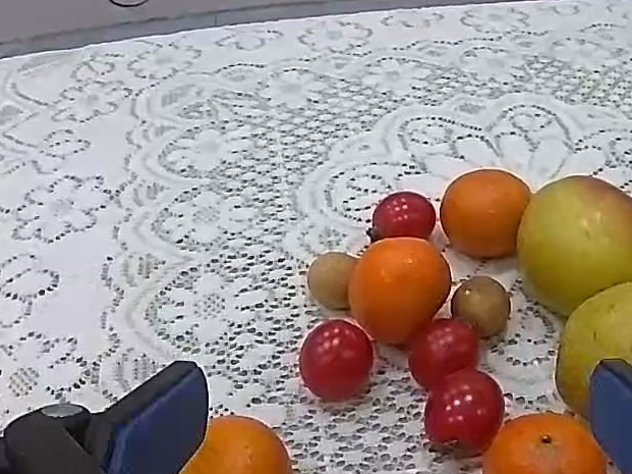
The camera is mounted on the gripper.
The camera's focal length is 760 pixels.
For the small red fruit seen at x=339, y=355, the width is 30 mm.
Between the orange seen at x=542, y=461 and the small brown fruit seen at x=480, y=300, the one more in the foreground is the orange.
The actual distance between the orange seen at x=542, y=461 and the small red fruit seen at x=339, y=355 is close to 96 mm.
